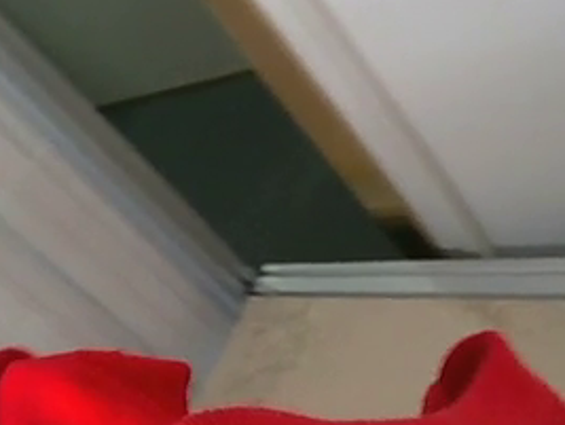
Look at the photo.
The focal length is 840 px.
Q1. I want to know how far point [32, 326] is from the camera. Give it in cm. A rough figure will do.
A1. 84

Q2. camera to point [561, 352] distance pls
Give it in cm. A rough figure will do.
A2. 67

Q3. Tell me the distance from the viewpoint to point [83, 373]. Give it in cm. A rough figure will do.
A3. 12

Q4. Do you think point [443, 125] or point [140, 178] is closer to the camera?
A4. point [443, 125]

